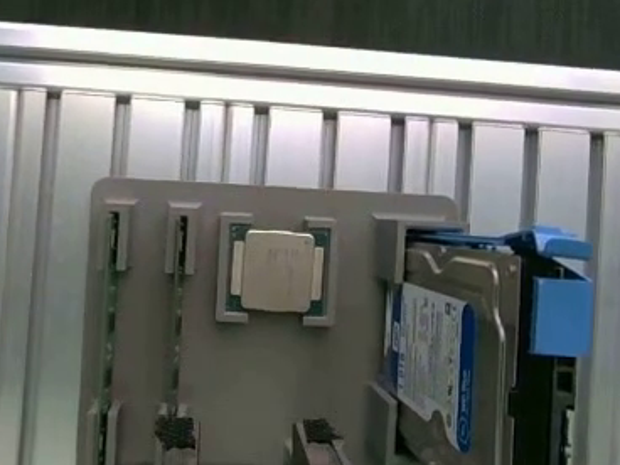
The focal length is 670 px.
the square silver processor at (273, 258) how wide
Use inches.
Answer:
Approximately 1.7 in
